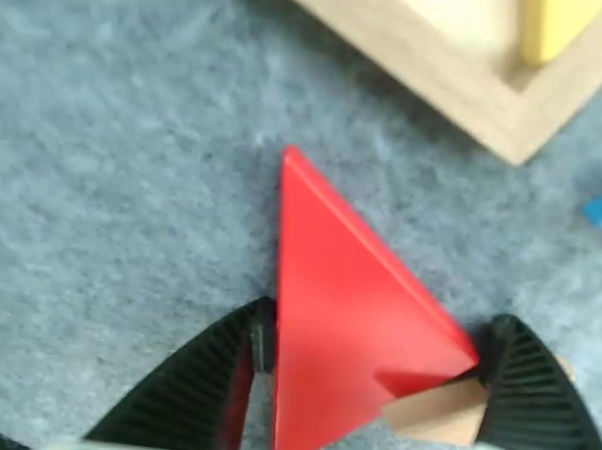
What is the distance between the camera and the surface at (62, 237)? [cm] 9.5 cm from the camera.
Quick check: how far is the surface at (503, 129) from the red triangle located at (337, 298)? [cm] 4.5 cm or so.
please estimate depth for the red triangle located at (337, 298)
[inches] The red triangle located at (337, 298) sits about 3.7 in away.
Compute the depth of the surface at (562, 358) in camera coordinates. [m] Looks like 0.110 m.
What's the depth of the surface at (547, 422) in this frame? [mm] 80 mm from the camera.
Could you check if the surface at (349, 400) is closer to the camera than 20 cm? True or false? true
